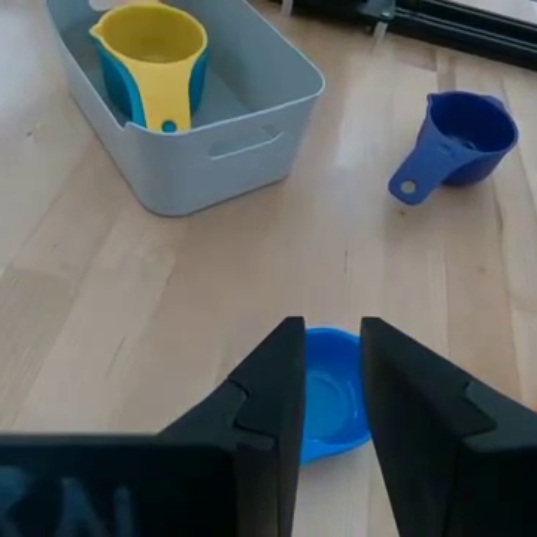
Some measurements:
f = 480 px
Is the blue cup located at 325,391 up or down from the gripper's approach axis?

down

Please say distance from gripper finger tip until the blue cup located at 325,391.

16.8 cm

